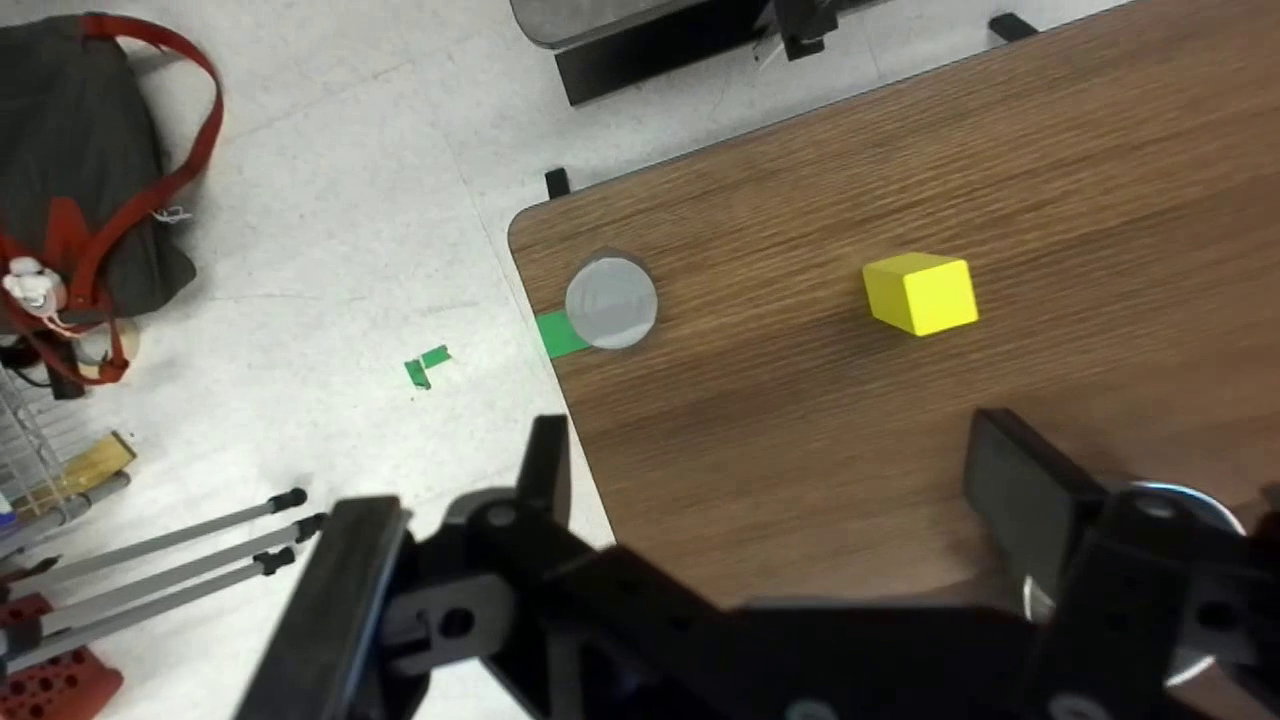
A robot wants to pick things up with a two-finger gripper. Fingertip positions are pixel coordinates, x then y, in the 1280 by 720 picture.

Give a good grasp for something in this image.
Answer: [[857, 298], [972, 277]]

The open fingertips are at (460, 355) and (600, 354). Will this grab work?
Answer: No

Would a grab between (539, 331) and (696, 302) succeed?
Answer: Yes

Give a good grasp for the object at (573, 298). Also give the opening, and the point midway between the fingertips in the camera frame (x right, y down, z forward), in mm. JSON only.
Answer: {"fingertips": [[550, 281], [674, 311]], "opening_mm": 63, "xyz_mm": [-14, -32, 363]}

